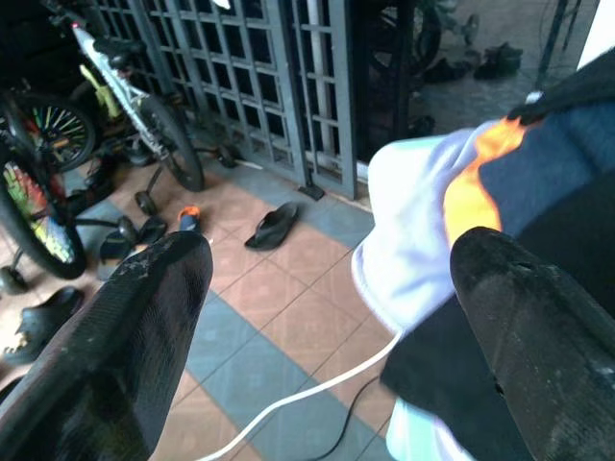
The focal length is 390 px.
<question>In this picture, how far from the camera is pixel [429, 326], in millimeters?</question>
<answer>221 mm.</answer>
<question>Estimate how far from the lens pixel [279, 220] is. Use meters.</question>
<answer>1.32 m.</answer>
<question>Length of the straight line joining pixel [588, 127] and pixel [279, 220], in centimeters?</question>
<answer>115 cm.</answer>
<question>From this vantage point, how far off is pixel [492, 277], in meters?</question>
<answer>0.08 m.</answer>
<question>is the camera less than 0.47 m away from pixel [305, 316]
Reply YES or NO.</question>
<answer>NO.</answer>
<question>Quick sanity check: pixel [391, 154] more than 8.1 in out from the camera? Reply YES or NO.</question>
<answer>YES.</answer>
